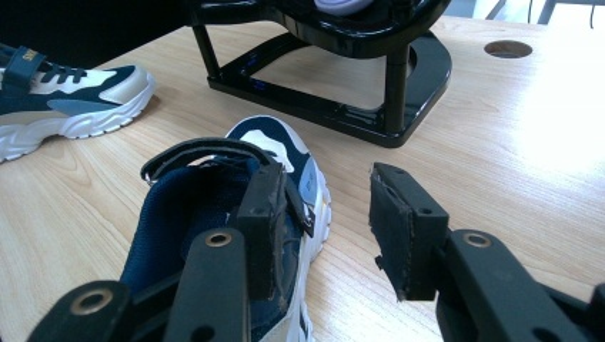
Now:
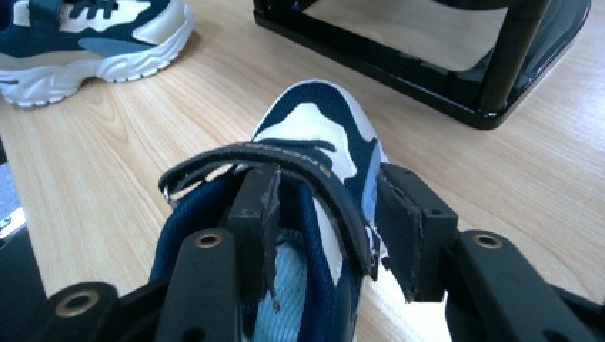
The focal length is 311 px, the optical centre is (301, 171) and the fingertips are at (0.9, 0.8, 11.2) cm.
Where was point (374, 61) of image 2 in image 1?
[307, 107]
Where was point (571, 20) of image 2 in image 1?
[440, 74]
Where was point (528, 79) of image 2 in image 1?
[417, 111]
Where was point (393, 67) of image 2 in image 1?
[321, 110]
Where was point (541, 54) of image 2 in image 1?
[423, 95]
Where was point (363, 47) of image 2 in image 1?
[298, 98]
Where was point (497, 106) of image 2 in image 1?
[397, 129]
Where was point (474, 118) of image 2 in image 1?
[384, 140]
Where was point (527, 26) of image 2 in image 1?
[399, 69]
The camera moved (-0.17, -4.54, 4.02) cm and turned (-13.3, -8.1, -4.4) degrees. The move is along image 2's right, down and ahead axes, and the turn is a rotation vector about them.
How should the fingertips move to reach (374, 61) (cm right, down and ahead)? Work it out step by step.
In image 1: (307, 107)
Lens distortion: small
With the camera's turn undone = (307, 107) rotated by (13.3, 8.1, 4.4) degrees = (362, 27)
Shift in y = 27 - 61 = -34 px
Pixels from centre = 27 - 171 = -144 px
Depth = (focal length * move down - pixels from centre * move ahead) / shift = (311 * (-4.54) - (-144) * 4.02) / (-34) = (-1411.94 - (-578.88)) / (-34) = -833.06 / (-34) = 24.5 cm
Right of the camera = (x - centre x) * depth / focal length = (374 - 301) * 24.5 / 311 = 5.8 cm
Down from the camera = (y - centre y) * depth / focal length = (61 - 171) * 24.5 / 311 = -8.7 cm
From the fingertips = (right, down, depth) - fingertips = (5.8, -8.7, 24.5) - (0.9, 0.8, 11.2) = (4.9, -9.5, 13.3) cm
Between the fingers? no
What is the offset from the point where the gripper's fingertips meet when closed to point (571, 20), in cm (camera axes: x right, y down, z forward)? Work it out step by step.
In image 1: (440, 74)
Lens distortion: small
With the camera's turn undone = (440, 74) rotated by (13.3, 8.1, 4.4) degrees = (528, -10)
Shift in x = 528 - 571 = -43 px
Pixels from centre = 528 - 301 = 227 px
Depth = (focal length * move right - pixels from centre * move ahead) / shift = (311 * (-0.17) - 227 * 4.02) / (-43) = (-52.87 - 912.54) / (-43) = -965.41 / (-43) = 22.5 cm
Right of the camera: about 19.7 cm
Down from the camera: about -11.0 cm
From the fingertips = (right, down, depth) - fingertips = (19.7, -11.0, 22.5) - (0.9, 0.8, 11.2) = (18.8, -11.8, 11.3) cm
Between the fingers? no
